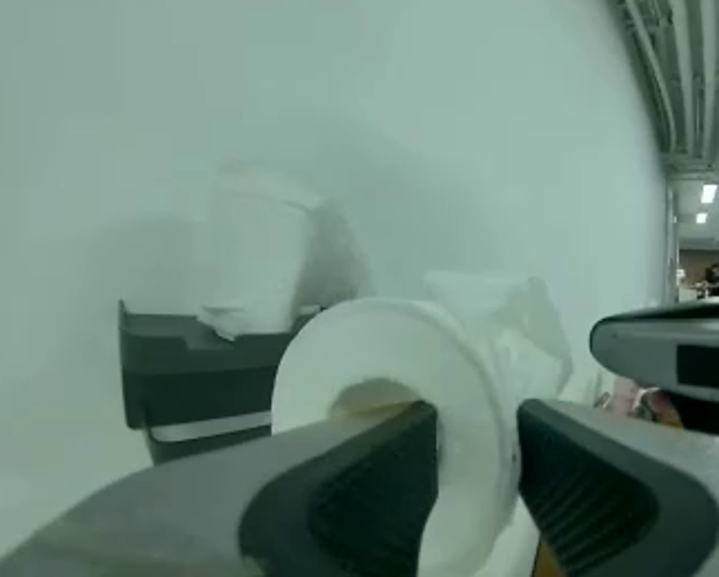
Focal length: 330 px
Q1. Depth of the surface at column 680, row 384 from the viewer?
a) 118 millimetres
b) 257 millimetres
c) 25 millimetres
d) 54 millimetres
A1. a) 118 millimetres

Q2. Tell me how far into the scene the surface at column 248, row 261 sits, measured from the camera.
a) 214 millimetres
b) 768 millimetres
c) 405 millimetres
d) 1456 millimetres
A2. a) 214 millimetres

Q3. From where this photo was taken, how far away is the surface at column 181, row 159?
a) 510 millimetres
b) 239 millimetres
c) 349 millimetres
d) 163 millimetres
A3. b) 239 millimetres

Q4. Out of the surface at column 450, row 324 and the surface at column 504, row 41, which one is the farther away?
a) the surface at column 504, row 41
b) the surface at column 450, row 324
A4. a) the surface at column 504, row 41

Q5. If I drew a straight line from the surface at column 680, row 384 to the surface at column 504, row 41, how long would it be?
a) 399 millimetres
b) 259 millimetres
c) 617 millimetres
A5. c) 617 millimetres

Q6. which is nearer, the surface at column 680, row 442 or the surface at column 381, row 157
a) the surface at column 680, row 442
b) the surface at column 381, row 157
A6. a) the surface at column 680, row 442

Q7. How distant is the surface at column 248, row 261 from the surface at column 450, row 324?
a) 150 millimetres
b) 285 millimetres
A7. a) 150 millimetres

